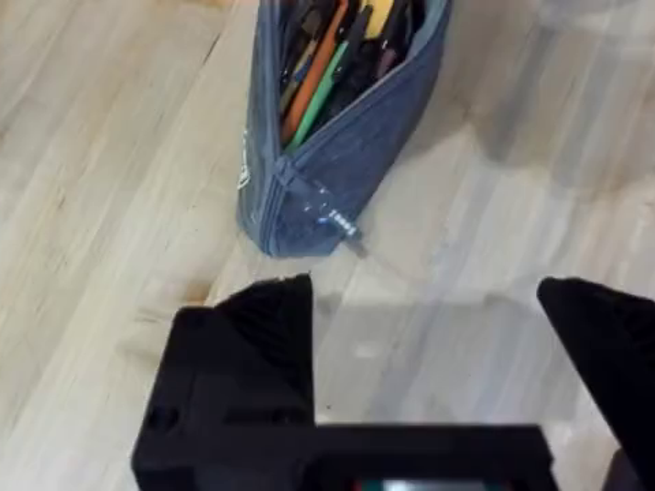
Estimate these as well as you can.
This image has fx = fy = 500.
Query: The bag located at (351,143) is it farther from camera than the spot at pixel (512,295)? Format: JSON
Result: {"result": false}
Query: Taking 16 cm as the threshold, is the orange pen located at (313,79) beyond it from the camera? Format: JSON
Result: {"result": true}
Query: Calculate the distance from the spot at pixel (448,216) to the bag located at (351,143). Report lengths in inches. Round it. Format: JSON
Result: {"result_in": 4}
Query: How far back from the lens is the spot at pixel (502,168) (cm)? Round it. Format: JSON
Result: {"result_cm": 36}
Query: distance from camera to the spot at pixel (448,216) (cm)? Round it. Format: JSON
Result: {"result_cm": 36}
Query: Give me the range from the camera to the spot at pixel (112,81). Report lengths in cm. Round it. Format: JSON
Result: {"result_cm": 41}
